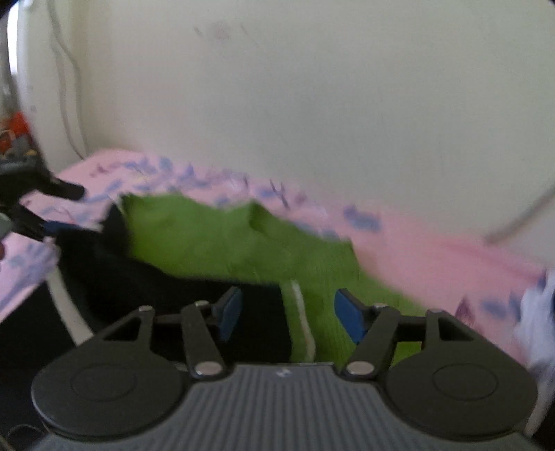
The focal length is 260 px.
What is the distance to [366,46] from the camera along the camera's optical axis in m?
0.22

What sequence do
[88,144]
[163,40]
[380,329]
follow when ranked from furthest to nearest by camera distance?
1. [88,144]
2. [163,40]
3. [380,329]

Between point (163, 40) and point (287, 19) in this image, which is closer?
point (287, 19)

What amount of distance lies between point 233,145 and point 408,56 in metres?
0.30

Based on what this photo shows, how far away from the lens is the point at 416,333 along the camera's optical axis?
3.18 inches

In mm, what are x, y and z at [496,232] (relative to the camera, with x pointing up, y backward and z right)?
(0, -254, 276)

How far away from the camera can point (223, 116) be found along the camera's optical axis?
37.6cm

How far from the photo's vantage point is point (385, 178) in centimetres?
30.8

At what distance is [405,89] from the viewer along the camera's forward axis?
0.761 ft

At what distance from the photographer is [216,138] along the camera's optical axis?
1.349 feet

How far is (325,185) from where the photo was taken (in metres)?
0.36

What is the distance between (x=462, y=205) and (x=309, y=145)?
0.22 metres

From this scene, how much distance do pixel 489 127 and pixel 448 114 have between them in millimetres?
52

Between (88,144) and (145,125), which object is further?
(88,144)

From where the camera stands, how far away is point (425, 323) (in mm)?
79

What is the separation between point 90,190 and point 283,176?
38.2cm

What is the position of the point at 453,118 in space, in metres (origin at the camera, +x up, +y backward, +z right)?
(0.125, -0.222, 0.186)
